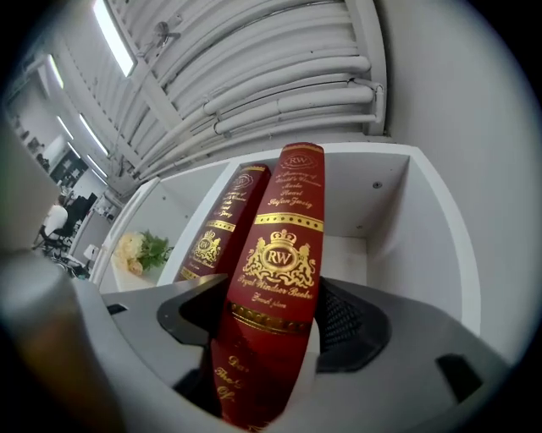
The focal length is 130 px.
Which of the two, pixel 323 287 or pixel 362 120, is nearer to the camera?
pixel 323 287

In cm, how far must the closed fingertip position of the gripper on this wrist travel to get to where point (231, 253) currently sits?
3.9

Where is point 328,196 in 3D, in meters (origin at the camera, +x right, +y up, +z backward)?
(0.103, 0.033, -0.213)

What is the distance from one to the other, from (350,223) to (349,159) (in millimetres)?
160

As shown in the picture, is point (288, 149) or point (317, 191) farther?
point (288, 149)

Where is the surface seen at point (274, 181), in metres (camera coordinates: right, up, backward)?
(0.004, 0.029, -0.109)

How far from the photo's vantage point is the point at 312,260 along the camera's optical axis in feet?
0.25

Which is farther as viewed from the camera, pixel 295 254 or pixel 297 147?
pixel 297 147

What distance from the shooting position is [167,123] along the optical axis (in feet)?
3.40

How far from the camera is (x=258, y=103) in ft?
2.84

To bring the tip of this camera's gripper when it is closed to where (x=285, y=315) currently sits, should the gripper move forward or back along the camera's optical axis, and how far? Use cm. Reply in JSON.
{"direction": "back", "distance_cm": 3.7}

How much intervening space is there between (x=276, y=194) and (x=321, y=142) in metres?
0.87

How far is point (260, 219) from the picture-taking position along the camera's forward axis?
9.4cm

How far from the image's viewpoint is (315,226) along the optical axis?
8.7cm

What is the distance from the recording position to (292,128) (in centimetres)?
71.0

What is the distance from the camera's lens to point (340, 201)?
213 mm

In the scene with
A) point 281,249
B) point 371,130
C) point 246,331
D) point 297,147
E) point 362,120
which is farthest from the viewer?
point 371,130

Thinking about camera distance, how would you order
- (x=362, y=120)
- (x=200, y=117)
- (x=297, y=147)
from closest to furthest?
(x=297, y=147) → (x=362, y=120) → (x=200, y=117)

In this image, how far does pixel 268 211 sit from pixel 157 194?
0.53 m

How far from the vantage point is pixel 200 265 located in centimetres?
10.8

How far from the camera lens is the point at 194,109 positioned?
1.04 metres

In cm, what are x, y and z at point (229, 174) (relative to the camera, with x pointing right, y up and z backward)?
(-6.8, 6.8, -20.3)

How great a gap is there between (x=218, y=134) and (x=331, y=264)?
108.1 centimetres

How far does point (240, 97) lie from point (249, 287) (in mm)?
922

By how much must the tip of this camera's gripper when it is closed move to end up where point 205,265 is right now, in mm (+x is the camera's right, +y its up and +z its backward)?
(-54, 5, -2)

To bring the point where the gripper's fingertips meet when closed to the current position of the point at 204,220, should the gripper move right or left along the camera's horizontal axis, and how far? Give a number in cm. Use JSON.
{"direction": "left", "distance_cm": 7.8}

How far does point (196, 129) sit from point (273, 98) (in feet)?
3.14
